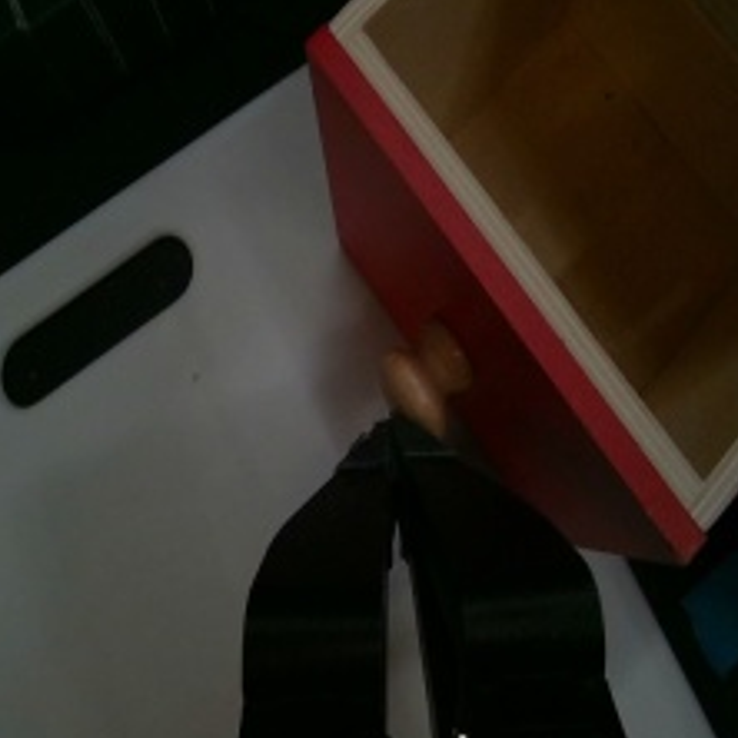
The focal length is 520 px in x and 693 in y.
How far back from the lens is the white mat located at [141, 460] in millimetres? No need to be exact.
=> 185 millimeters.
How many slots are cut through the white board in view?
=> One slot
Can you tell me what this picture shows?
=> A black gripper reaches toward the wooden knob on a red-fronted wooden box or drawer, with a white board that has a slot in it underneath.
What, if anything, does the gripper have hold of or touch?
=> Its tips are at the wooden knob and seem to be touching or gripping it.
